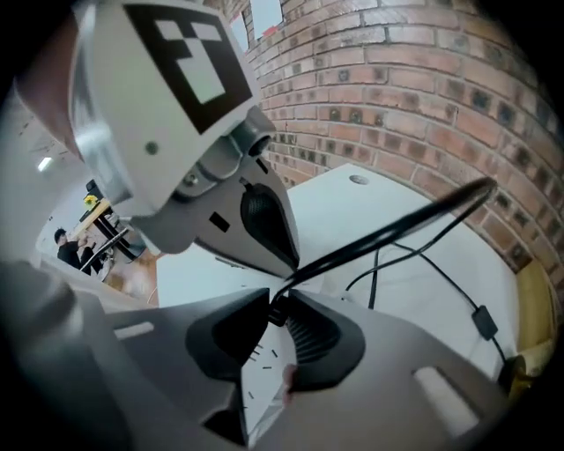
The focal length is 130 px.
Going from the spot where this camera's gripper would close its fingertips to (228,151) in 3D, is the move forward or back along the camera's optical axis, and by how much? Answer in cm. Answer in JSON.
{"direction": "back", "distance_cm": 2.3}

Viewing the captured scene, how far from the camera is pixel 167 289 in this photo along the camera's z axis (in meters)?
0.165

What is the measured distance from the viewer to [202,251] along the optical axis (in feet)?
0.702

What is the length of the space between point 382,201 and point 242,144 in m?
0.313

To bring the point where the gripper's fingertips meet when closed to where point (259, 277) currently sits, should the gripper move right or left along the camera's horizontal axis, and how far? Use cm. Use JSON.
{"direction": "left", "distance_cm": 2.3}

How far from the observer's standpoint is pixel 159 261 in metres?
0.206

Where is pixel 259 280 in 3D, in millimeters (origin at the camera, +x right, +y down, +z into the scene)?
(-30, 76, 171)

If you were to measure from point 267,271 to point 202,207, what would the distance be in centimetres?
7.8

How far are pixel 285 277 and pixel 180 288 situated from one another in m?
0.172

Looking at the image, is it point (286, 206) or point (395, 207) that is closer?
point (286, 206)

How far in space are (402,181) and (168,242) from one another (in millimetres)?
497

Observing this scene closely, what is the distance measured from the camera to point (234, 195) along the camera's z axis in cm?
10.2

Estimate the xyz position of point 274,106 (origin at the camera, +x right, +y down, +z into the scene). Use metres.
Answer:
(-0.034, -0.584, 0.530)

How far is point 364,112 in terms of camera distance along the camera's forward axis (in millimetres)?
279

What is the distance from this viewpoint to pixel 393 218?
22.3 centimetres

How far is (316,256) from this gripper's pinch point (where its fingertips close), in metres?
0.101

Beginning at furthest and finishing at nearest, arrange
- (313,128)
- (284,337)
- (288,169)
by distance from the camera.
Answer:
(288,169), (313,128), (284,337)

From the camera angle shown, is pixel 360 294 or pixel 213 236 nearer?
pixel 213 236

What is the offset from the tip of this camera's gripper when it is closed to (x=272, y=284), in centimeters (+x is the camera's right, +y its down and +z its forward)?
(-0.4, 2.7, 5.9)

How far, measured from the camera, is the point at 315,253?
7.61 inches

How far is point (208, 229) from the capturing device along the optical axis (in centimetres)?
8.6

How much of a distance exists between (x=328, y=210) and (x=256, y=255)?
191 mm

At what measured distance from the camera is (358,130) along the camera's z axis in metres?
0.328

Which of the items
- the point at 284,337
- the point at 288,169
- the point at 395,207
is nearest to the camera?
the point at 284,337

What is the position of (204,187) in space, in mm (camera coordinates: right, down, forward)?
(-50, -24, 78)

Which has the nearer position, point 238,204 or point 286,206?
point 238,204

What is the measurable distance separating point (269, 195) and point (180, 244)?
0.086 m
